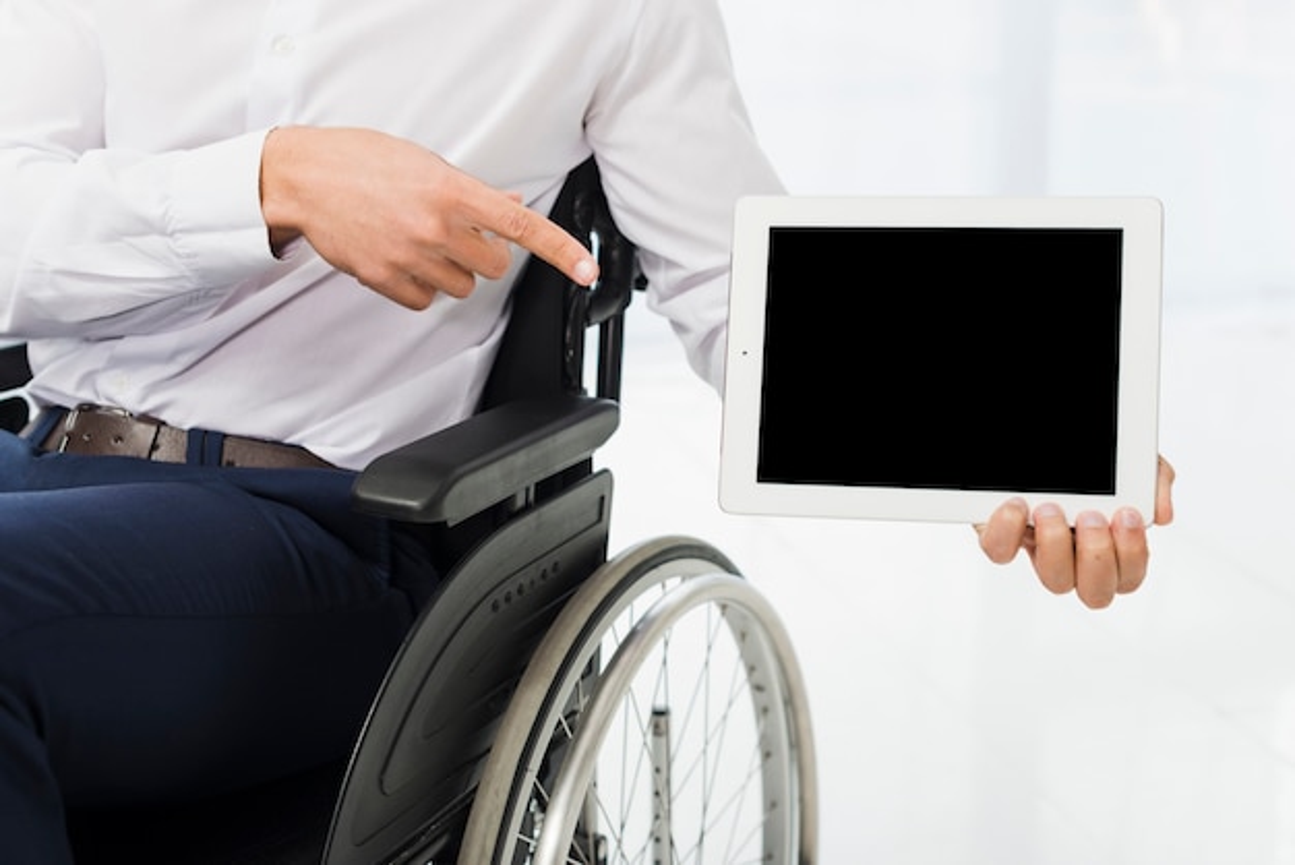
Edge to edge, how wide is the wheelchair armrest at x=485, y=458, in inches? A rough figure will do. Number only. 2
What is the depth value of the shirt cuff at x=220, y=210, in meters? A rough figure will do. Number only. 1.59
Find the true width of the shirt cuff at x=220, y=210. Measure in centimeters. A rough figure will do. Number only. 6
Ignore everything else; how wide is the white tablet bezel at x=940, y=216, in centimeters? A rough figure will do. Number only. 25
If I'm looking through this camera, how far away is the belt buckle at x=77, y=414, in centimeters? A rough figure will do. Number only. 179
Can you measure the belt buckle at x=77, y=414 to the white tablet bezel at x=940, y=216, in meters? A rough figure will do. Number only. 0.65
